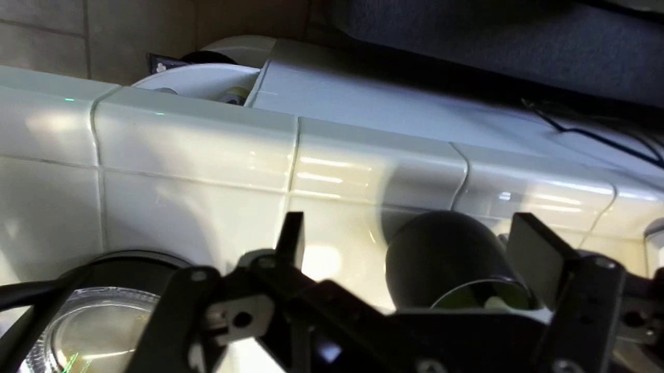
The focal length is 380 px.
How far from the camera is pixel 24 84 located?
287 millimetres

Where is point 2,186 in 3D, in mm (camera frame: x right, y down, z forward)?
(-269, -1, 309)

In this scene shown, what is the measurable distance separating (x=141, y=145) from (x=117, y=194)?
0.052m

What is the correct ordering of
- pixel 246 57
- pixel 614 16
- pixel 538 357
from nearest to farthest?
pixel 538 357
pixel 614 16
pixel 246 57

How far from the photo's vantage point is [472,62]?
60.3cm

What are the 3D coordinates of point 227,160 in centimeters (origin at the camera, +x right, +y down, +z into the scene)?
(-8.8, -2.3, 31.6)

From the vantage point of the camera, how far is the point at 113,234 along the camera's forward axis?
338mm

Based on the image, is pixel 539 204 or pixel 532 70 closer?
pixel 539 204

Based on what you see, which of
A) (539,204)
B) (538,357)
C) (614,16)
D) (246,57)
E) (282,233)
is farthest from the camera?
(246,57)

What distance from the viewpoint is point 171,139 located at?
11.88 inches

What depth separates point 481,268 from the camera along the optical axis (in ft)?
0.896

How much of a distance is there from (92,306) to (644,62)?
81.5cm

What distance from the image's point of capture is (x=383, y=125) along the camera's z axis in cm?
43.1

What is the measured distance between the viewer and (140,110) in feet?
0.965

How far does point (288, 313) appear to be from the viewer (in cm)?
9.5

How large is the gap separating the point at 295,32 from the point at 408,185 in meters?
0.945

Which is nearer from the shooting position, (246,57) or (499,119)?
(499,119)

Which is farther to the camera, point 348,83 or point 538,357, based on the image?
point 348,83

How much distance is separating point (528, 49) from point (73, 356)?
0.688 metres

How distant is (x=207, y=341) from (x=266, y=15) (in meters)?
1.180

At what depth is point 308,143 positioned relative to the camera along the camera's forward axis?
31.6cm

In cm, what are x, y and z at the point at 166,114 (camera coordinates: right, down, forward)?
(-13.2, -5.8, 29.8)

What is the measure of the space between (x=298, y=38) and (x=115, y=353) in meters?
1.024
